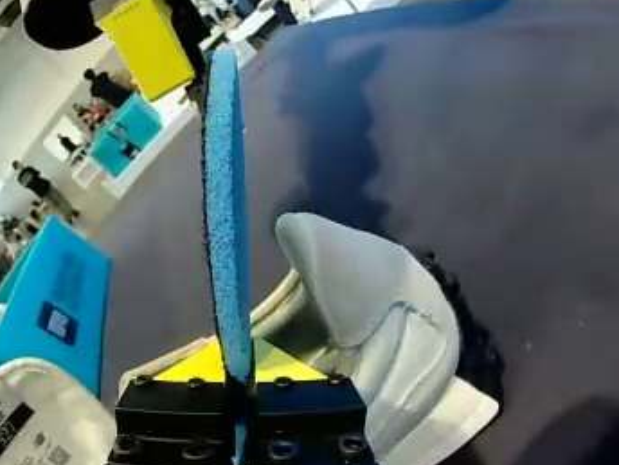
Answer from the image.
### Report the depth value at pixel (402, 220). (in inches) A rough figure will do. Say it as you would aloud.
Ten inches.

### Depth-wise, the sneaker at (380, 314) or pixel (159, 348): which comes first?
The sneaker at (380, 314).

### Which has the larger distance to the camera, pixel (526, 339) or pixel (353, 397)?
Pixel (526, 339).

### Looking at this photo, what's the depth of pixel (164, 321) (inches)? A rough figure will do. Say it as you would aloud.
Fifteen inches.

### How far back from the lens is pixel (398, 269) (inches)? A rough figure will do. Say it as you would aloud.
Five inches.

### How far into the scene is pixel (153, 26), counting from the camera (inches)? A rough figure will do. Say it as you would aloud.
Five inches.

